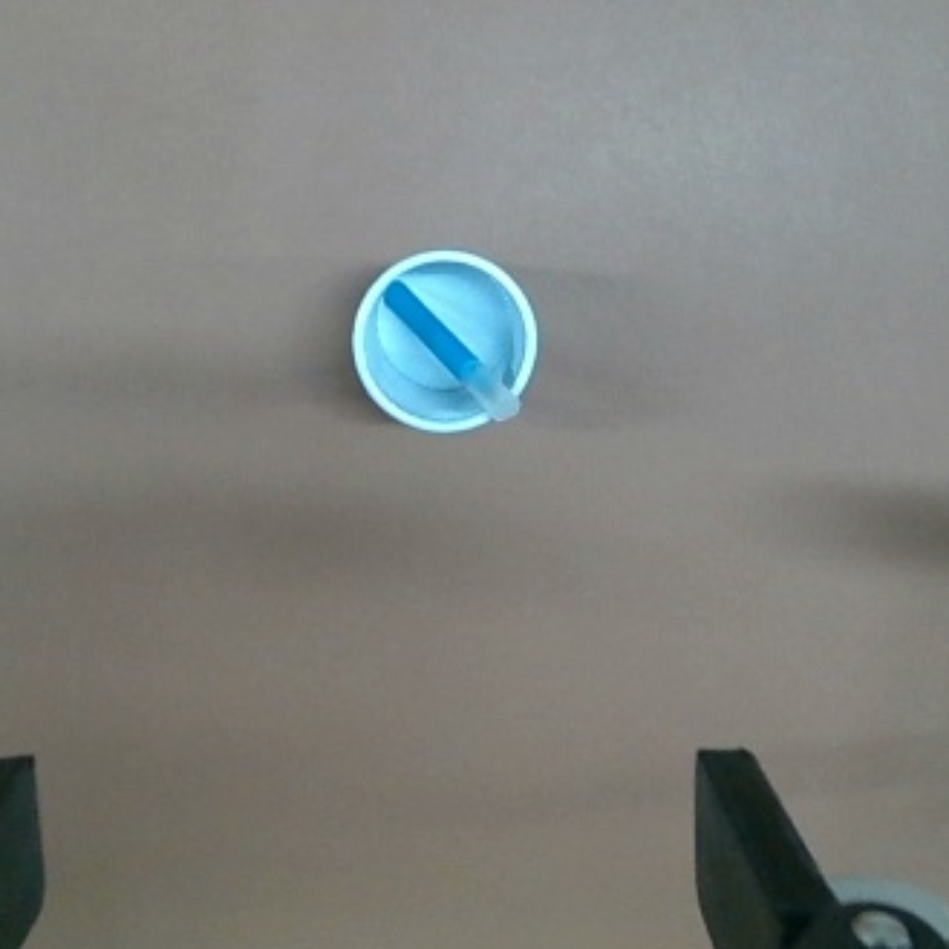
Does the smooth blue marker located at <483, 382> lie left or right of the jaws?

My answer: right.

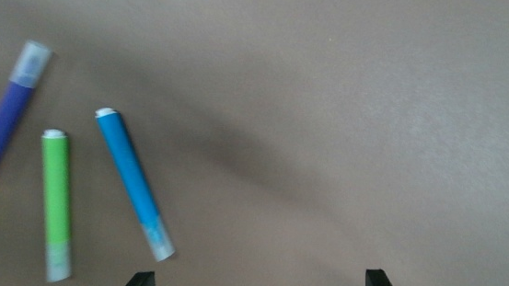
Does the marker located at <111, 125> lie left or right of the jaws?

My answer: left.

